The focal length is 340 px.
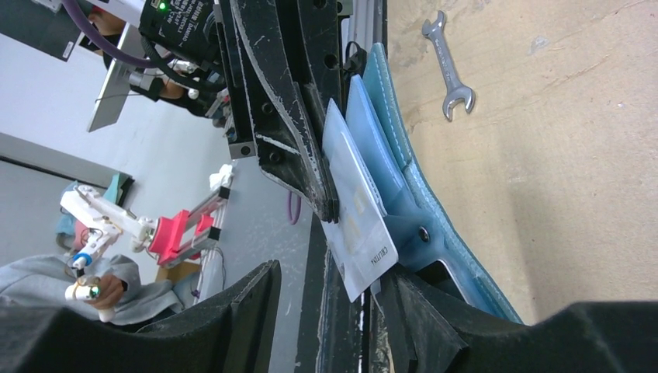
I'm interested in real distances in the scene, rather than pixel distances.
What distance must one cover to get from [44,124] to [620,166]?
334.6 centimetres

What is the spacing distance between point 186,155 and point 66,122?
89.3 centimetres

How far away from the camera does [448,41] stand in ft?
1.28

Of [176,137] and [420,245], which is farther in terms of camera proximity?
[176,137]

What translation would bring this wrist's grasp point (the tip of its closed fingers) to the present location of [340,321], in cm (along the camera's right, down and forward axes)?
(0.8, 10.8, 22.5)

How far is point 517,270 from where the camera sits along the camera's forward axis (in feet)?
0.80

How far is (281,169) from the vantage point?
19.9 centimetres

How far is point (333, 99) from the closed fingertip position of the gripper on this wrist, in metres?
0.08

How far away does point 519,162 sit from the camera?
26.9 centimetres

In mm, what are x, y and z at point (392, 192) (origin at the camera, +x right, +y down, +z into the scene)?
(22, 1, 129)

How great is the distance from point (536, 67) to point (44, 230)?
3.21 meters

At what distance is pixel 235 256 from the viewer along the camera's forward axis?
0.69 m

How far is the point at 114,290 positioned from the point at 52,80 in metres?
2.49

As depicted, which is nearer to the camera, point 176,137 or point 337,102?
point 337,102

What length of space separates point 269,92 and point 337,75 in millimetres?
36

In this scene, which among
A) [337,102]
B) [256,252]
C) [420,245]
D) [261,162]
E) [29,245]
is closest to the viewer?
[420,245]

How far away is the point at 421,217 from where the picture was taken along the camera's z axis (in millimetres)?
122

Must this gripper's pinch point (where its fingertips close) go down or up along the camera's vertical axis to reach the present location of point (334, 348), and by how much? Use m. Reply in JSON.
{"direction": "down", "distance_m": 0.135}

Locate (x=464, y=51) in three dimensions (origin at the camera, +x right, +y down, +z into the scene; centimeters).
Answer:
(14.1, -15.1, 36.4)

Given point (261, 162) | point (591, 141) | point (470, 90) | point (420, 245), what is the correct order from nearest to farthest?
point (420, 245) → point (261, 162) → point (591, 141) → point (470, 90)

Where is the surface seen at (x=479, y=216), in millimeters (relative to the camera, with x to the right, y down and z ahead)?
(122, 22, 282)

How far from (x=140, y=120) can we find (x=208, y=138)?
56.7cm

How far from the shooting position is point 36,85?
2.51m

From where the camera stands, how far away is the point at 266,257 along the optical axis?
56.7cm

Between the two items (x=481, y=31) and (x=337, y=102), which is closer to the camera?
(x=337, y=102)

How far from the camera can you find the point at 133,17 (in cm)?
35.0

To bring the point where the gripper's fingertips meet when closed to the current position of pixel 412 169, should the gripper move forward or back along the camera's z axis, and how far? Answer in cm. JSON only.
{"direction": "back", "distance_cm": 1.9}
